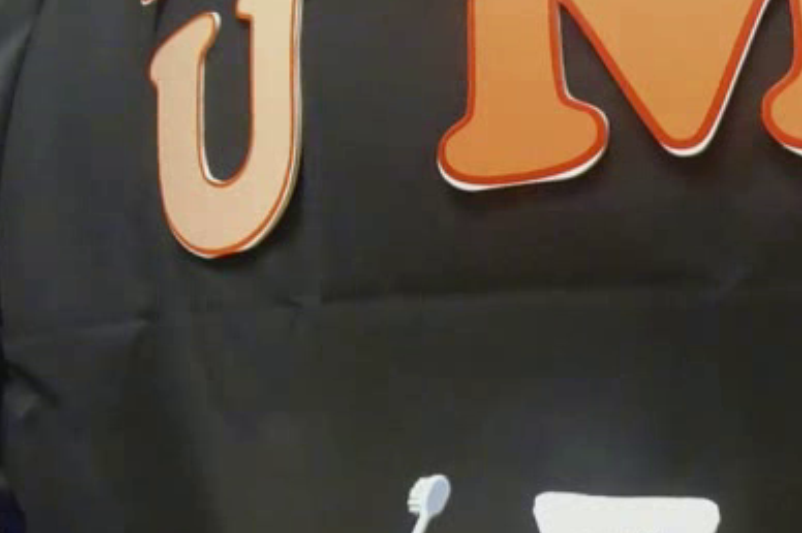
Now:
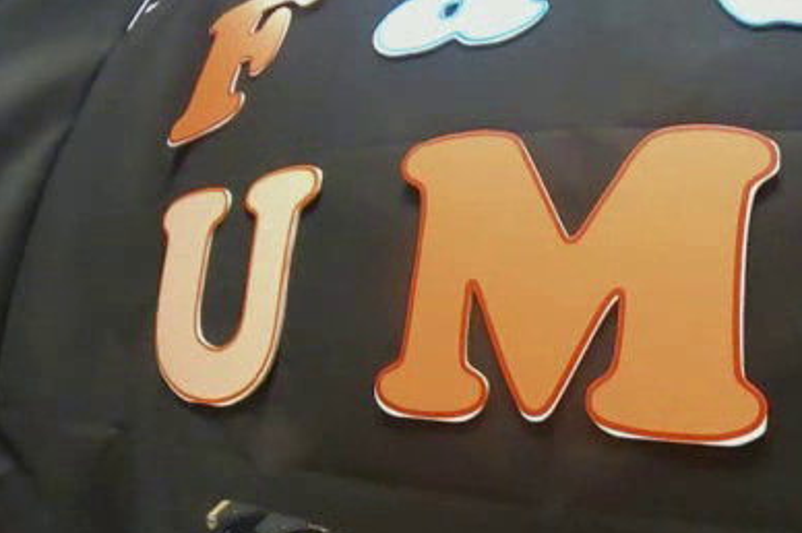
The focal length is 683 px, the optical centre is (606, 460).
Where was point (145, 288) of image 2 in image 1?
[142, 151]
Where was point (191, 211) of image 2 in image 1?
[176, 50]
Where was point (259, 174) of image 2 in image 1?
out of view
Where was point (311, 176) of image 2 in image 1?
out of view
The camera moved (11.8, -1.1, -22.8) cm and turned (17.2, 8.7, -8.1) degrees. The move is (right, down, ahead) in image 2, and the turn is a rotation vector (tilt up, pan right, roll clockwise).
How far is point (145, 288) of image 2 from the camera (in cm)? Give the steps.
Same point in image 1: (142, 151)
Lens distortion: too large to triangulate
Depth by eye ≈ 78.0 cm
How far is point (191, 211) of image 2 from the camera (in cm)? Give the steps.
Same point in image 1: (176, 50)
Lens distortion: too large to triangulate
Depth by eye ≈ 76.1 cm
